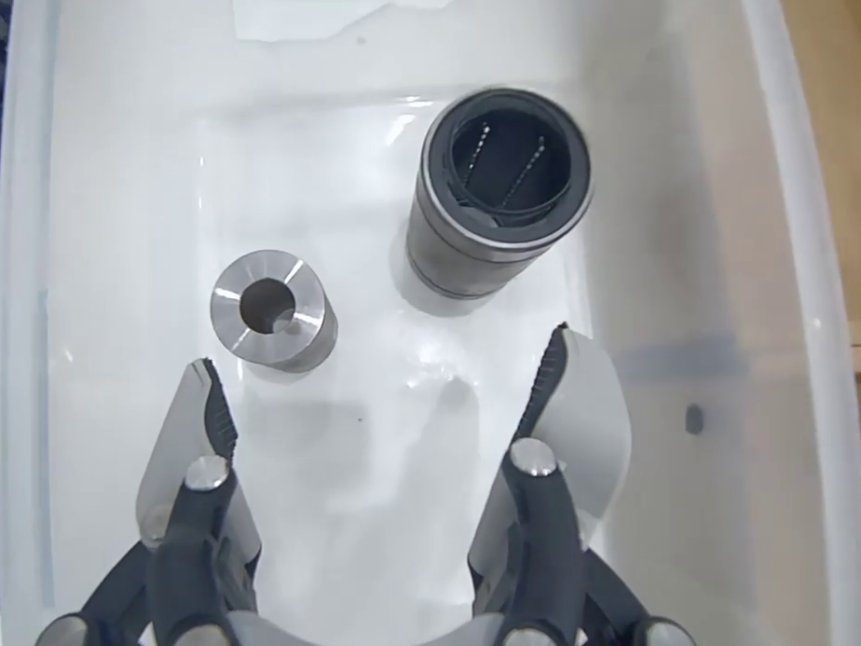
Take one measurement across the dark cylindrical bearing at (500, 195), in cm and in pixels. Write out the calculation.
Actual size ≈ 4.9 cm
Opposite edges: (417, 180), (584, 211)
Apparent size = √((584 - 417)² + (211 - 180)²) = 170 px
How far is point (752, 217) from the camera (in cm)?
11.0
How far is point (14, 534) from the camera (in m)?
0.096
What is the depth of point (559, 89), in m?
0.198
